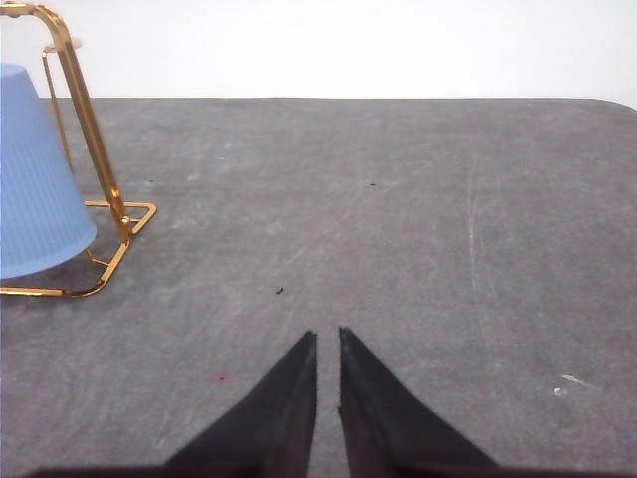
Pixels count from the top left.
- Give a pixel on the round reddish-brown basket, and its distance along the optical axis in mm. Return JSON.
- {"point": null, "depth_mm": null}
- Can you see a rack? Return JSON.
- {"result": true}
